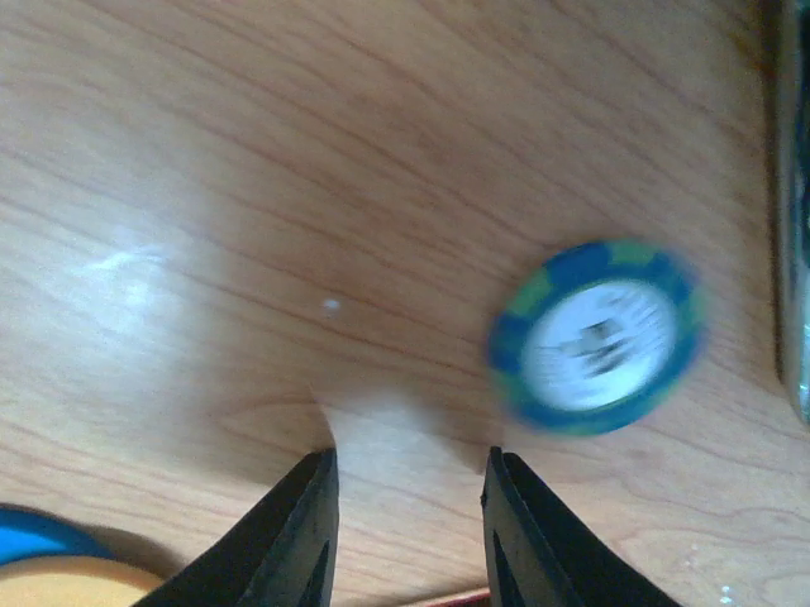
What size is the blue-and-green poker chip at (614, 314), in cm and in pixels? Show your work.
Real span ≈ 4.1 cm
Endpoints: (525, 421), (667, 253)
Apparent span = √((667 − 525)² + (421 − 253)²) = 220 px
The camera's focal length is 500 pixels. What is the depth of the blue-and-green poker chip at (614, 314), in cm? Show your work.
Distance = focal length × real span ÷ apparent span = 500 × 4.1 ÷ 220 = 9.3 cm
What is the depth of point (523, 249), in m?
0.08
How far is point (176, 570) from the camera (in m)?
0.10
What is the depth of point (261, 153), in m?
0.07
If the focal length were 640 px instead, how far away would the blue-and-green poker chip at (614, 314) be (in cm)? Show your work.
Distance = focal length × real span ÷ apparent span = 640 × 4.1 ÷ 220 = 11.9 cm
